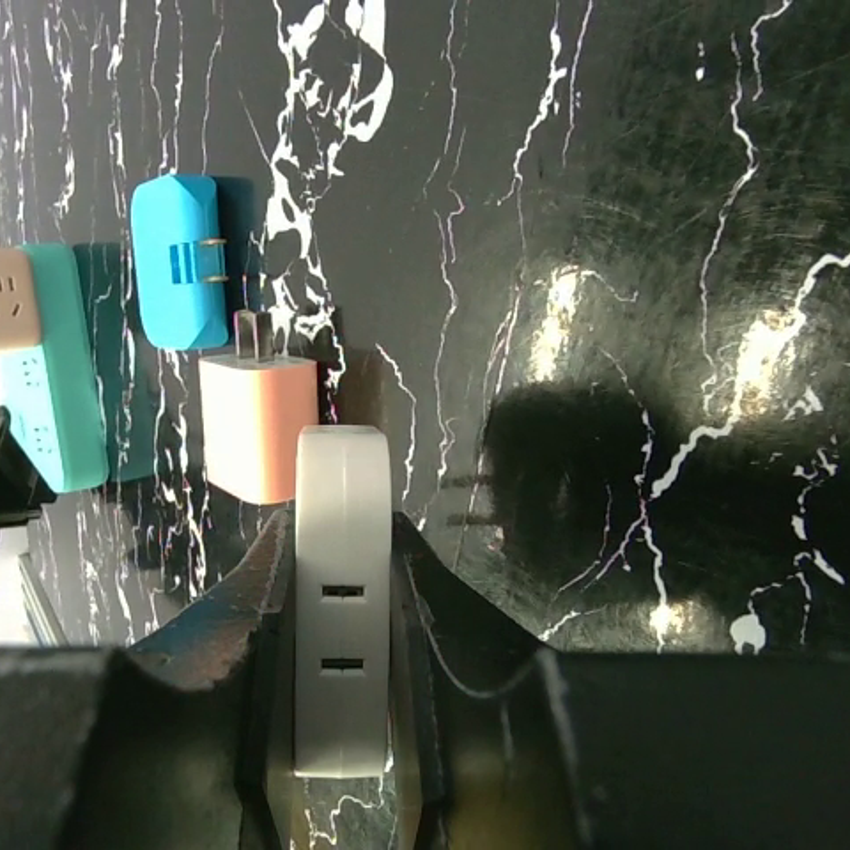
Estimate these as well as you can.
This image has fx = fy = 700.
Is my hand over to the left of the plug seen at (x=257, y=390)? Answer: Nope
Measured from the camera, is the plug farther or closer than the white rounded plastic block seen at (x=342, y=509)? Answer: Farther
